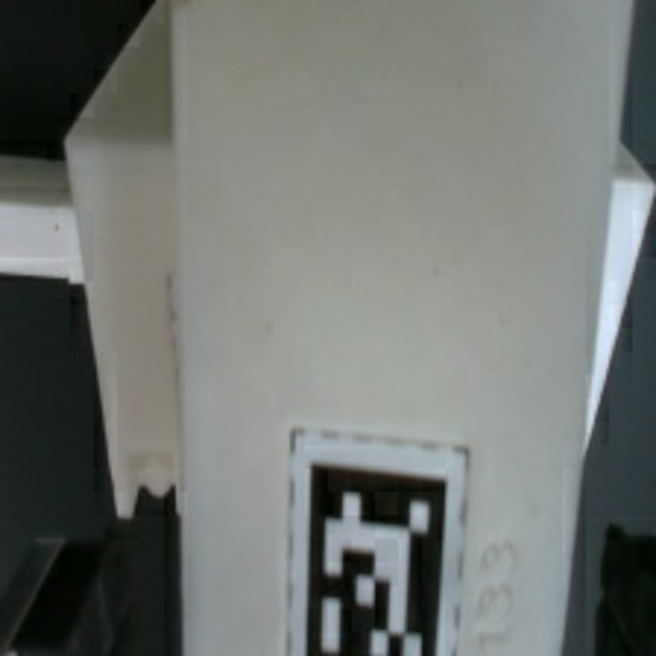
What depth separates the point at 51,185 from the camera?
211 millimetres

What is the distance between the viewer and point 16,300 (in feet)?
0.793

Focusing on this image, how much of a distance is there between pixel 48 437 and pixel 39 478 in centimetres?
2.0

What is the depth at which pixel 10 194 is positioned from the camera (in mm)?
205

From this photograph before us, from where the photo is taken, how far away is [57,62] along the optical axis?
21.3cm

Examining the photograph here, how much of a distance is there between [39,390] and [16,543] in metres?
0.073

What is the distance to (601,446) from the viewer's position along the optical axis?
11.70 inches

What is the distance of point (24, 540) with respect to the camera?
0.288m

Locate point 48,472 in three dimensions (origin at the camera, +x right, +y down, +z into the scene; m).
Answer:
(-0.168, 0.050, 0.275)

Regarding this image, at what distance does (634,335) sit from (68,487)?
339 millimetres

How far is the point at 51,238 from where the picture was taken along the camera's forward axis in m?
0.206

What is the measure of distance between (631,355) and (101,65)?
303mm

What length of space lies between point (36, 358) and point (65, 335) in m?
0.020

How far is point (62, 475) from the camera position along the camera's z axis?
275mm

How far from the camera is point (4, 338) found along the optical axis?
9.77 inches

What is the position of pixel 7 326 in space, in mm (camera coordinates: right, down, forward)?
(-173, 1, 246)

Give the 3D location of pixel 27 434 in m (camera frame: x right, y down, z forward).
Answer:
(-0.176, 0.036, 0.267)
